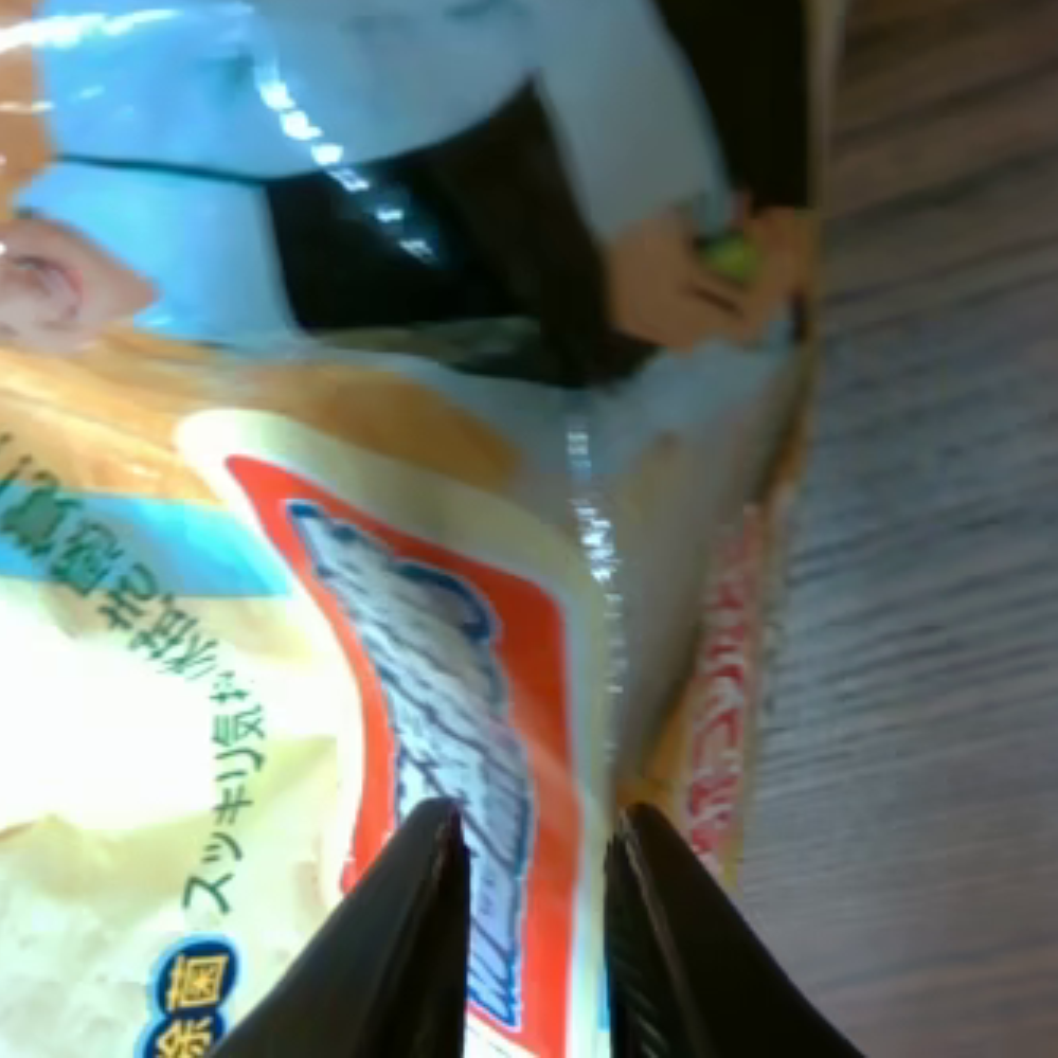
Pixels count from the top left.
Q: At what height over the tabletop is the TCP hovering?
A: about 2 in
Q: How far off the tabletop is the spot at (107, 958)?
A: about 2 in
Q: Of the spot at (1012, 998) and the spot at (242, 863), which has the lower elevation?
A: the spot at (1012, 998)
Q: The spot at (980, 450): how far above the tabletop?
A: about 0 in
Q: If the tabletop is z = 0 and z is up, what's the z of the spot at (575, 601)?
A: about 2 in
